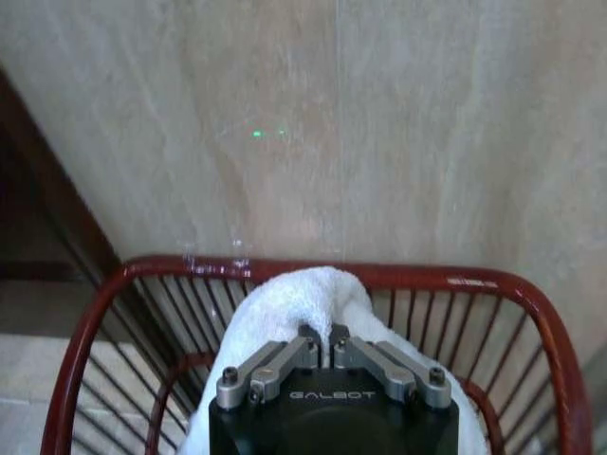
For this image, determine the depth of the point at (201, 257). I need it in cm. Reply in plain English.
30.2cm.
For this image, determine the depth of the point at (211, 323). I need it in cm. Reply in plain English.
34.2cm.
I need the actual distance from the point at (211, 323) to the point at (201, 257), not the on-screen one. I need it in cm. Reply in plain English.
The distance is about 7.1cm.
